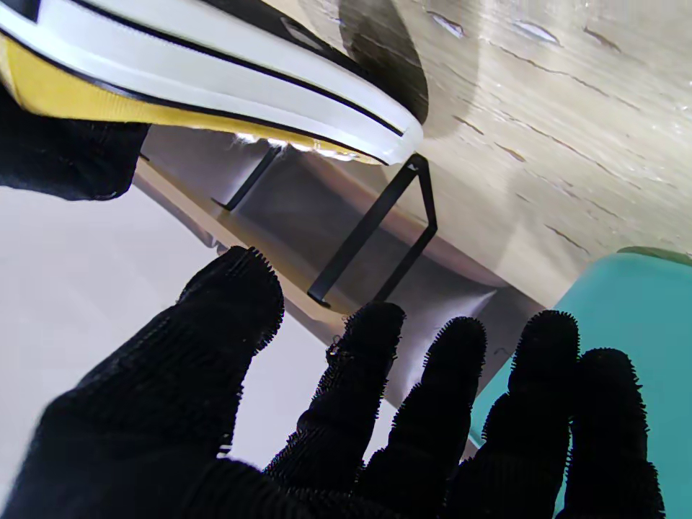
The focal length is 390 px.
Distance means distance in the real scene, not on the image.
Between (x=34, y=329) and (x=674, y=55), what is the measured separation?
77.5 cm

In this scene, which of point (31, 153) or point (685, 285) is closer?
point (31, 153)

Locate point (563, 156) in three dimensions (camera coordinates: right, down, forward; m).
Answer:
(0.112, -0.053, 0.197)

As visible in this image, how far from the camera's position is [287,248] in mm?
608

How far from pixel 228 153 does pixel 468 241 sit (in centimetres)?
42.9

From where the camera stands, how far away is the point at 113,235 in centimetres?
65.4

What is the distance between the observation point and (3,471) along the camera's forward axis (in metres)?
0.566

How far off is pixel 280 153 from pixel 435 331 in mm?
370

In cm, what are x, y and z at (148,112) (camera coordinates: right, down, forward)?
(-6.4, -4.8, 13.7)

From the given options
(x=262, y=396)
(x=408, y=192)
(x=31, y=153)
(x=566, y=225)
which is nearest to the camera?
(x=31, y=153)

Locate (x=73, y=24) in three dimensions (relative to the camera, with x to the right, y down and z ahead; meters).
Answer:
(-0.070, -0.060, 0.109)

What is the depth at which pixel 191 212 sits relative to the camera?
1.250 feet

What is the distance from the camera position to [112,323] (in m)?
0.616

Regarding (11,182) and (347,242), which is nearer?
(11,182)

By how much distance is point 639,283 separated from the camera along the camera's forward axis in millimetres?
200

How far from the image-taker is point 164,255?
0.638 meters

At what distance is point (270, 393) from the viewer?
56.6cm

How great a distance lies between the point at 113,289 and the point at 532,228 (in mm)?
604

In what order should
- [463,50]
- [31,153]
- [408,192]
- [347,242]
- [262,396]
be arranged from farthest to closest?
[262,396] → [408,192] → [347,242] → [463,50] → [31,153]

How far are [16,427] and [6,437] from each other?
0.062 feet

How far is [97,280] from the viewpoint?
637 mm

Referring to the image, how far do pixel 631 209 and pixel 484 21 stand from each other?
120 mm

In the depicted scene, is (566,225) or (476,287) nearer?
(566,225)
